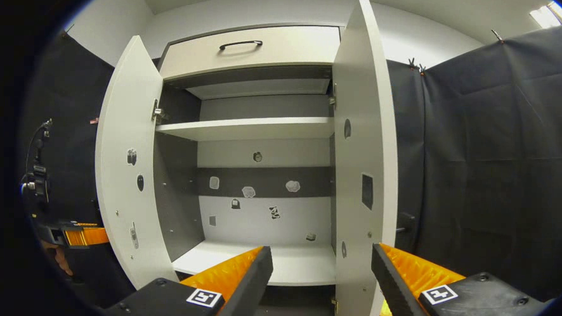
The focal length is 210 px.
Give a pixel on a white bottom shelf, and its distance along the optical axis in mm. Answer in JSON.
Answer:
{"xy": [287, 263], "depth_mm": 360}

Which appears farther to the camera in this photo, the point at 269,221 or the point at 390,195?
the point at 269,221

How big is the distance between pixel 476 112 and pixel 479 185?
0.847ft

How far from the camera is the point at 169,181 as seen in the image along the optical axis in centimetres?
34.7

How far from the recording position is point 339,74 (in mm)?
228

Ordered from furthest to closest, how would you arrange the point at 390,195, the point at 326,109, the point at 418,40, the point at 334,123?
the point at 418,40 > the point at 326,109 > the point at 334,123 > the point at 390,195

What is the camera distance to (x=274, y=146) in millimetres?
467

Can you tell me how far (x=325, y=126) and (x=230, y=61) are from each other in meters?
0.193

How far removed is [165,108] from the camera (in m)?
0.317

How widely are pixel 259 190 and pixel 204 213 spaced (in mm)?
159

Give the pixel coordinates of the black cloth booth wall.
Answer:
(509,164)

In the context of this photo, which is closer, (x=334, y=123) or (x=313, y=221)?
(x=334, y=123)

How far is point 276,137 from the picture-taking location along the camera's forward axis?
1.394ft

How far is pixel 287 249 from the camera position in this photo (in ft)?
1.409

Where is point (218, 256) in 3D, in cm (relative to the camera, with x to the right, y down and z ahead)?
(-14.3, 23.4, 37.3)

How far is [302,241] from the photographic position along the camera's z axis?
1.504 feet

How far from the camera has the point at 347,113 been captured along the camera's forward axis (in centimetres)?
19.8

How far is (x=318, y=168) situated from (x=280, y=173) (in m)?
0.088

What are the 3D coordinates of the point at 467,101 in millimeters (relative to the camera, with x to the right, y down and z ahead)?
(573, -211, 415)
